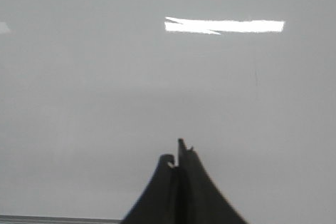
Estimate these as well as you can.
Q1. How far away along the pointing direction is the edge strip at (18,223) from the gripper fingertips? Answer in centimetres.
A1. 20.3

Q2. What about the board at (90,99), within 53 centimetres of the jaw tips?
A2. yep

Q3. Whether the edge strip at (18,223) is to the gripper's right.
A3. nope

